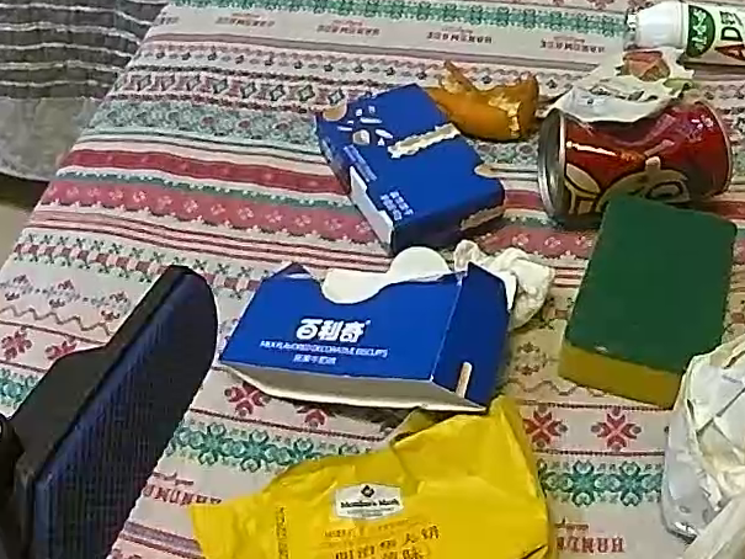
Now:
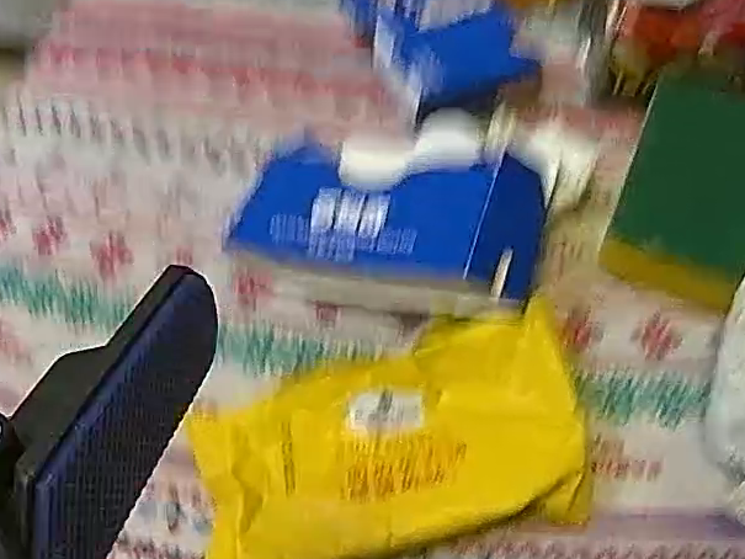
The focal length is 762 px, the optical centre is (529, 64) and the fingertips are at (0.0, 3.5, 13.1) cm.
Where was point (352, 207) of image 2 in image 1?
[334, 320]
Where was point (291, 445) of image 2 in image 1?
[284, 530]
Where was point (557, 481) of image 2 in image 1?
[523, 555]
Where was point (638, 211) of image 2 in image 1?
[593, 316]
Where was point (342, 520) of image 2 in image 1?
out of view
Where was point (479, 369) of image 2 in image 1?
[452, 460]
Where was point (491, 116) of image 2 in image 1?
[457, 242]
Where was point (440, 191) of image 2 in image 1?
[411, 301]
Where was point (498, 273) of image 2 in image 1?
[460, 380]
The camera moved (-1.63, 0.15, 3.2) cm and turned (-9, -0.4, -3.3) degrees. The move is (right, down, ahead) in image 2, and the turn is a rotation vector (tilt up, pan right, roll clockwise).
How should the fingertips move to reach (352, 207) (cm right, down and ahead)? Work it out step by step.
Same point in image 1: (334, 320)
Lens distortion: too large to triangulate
Depth ≈ 24.9 cm
Right of the camera ≈ -6.0 cm
Down from the camera ≈ 4.8 cm
From the fingertips = (right, down, depth) - fingertips = (-6.0, 4.8, 24.9) - (0.0, 3.5, 13.1) = (-6.0, 1.3, 11.8) cm
Between the fingers? no
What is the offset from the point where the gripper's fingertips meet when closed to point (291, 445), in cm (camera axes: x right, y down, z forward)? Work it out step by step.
Same point in image 1: (284, 530)
Lens distortion: too large to triangulate
Depth ≈ 20.2 cm
Right of the camera ≈ -7.2 cm
Down from the camera ≈ 11.6 cm
From the fingertips = (right, down, depth) - fingertips = (-7.2, 11.6, 20.2) - (0.0, 3.5, 13.1) = (-7.2, 8.1, 7.1) cm
Between the fingers? no
